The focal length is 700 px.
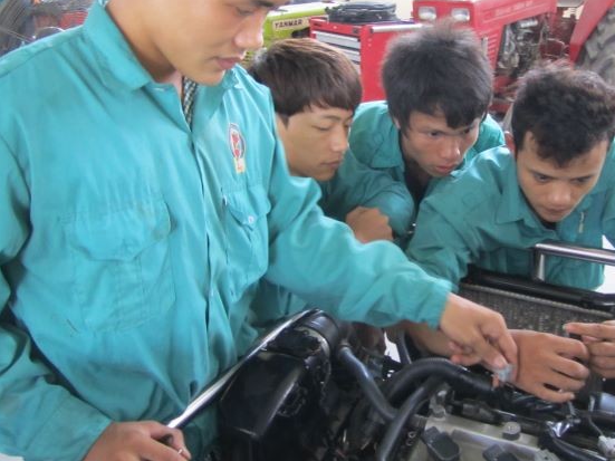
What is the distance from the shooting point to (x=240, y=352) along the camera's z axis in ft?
3.89

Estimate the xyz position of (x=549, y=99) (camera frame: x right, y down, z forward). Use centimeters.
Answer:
(53, -28, 147)

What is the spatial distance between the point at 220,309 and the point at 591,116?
894 millimetres

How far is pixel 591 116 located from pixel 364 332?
0.68m

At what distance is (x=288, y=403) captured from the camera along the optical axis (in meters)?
1.03

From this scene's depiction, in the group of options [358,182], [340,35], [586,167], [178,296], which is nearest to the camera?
[178,296]

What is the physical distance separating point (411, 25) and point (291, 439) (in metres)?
3.67

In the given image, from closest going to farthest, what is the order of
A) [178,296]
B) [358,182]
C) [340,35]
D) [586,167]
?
[178,296]
[586,167]
[358,182]
[340,35]

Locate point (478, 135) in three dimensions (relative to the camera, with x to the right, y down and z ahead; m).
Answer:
(0.47, -0.26, 1.86)

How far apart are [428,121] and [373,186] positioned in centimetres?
21

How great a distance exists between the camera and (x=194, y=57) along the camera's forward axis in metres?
0.89

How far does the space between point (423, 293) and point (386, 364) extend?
366mm

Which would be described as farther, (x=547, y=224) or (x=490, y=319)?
(x=547, y=224)

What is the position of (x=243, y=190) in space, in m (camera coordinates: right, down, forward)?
(-0.10, -0.06, 1.10)

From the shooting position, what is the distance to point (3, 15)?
111 inches

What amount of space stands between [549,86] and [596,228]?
38 centimetres

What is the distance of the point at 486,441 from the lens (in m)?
0.97

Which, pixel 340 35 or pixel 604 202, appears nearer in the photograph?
pixel 604 202

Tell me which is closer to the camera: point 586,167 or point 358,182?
point 586,167

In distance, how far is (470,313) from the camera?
108cm

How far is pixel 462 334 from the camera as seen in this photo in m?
1.07

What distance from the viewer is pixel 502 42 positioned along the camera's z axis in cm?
451

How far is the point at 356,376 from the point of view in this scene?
113 centimetres
